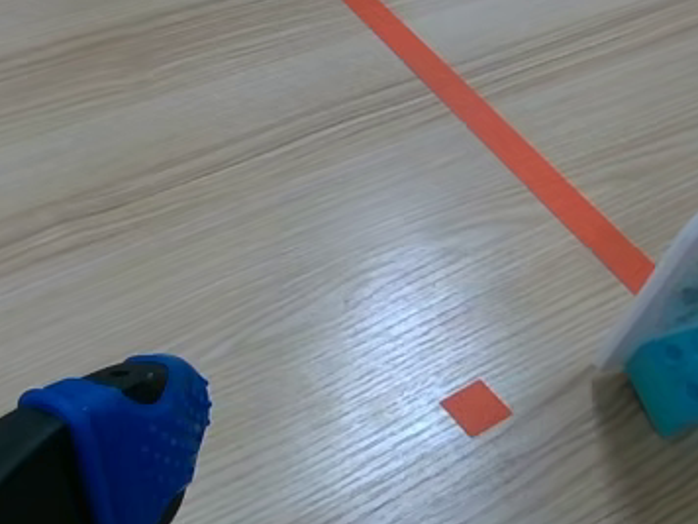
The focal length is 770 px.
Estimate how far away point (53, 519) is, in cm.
8.7
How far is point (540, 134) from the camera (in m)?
0.371
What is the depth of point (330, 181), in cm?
34.6
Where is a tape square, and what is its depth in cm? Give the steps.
Location: (473, 407)
Edge pixels: (458, 390), (492, 425)
Span in pixels = √((492 − 458)² + (425 − 390)²) = 49 px
True span ≈ 1.8 cm
Depth = focal length × true span ÷ span in pixels = 770 × 1.8 ÷ 49 = 28.3 cm
